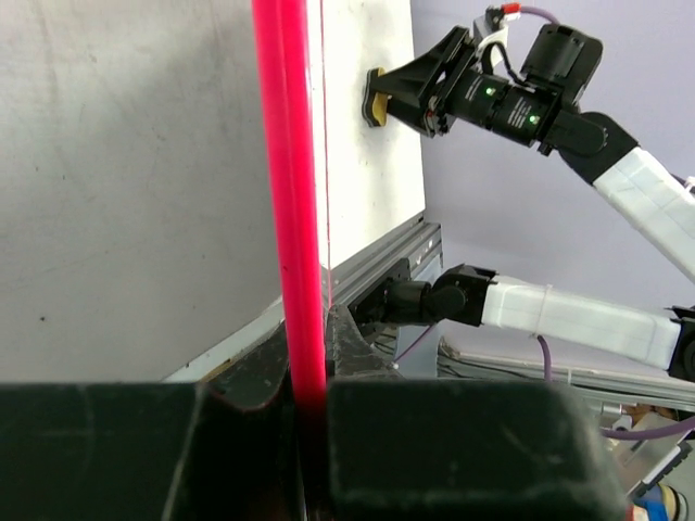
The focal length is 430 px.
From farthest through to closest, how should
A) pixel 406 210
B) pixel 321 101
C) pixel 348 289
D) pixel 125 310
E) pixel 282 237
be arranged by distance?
pixel 406 210, pixel 348 289, pixel 321 101, pixel 125 310, pixel 282 237

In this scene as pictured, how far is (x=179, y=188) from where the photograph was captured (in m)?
0.291

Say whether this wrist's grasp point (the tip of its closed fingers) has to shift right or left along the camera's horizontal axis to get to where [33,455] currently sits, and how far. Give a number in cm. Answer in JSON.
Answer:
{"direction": "left", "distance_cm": 1.7}

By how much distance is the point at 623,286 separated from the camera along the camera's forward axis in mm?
728

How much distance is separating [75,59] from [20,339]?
15.0cm

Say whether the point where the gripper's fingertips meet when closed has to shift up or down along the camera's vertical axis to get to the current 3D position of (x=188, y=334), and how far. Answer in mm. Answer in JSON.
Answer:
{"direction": "down", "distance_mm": 33}

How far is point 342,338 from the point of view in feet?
0.349

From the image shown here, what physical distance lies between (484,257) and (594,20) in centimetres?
41.1

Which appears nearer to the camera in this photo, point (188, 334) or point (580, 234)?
point (188, 334)

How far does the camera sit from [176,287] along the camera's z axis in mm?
291

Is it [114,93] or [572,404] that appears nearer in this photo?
[572,404]

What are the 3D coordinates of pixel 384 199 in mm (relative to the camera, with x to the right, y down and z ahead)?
(65, -93, 611)

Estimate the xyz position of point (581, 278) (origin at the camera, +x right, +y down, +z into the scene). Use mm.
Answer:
(430, 25, 752)

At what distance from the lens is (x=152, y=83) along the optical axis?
0.882ft

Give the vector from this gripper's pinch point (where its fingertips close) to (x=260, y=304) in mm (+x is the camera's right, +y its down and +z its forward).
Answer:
(-64, 18, 223)

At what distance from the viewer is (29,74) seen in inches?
8.20

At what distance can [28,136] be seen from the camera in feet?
0.685

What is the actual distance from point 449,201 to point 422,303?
32.1 cm

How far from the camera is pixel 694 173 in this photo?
626mm

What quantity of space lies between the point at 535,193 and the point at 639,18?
0.912 feet

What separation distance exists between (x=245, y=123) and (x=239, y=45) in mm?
60

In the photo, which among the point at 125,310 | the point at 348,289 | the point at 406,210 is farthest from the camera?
the point at 406,210

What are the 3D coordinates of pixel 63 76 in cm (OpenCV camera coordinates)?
(-14.5, -9.9, 22.2)

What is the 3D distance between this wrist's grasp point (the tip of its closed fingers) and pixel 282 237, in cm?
8.8

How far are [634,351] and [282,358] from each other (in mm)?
487

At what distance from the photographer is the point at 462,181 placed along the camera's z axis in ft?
2.583

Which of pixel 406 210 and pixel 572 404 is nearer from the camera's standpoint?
pixel 572 404
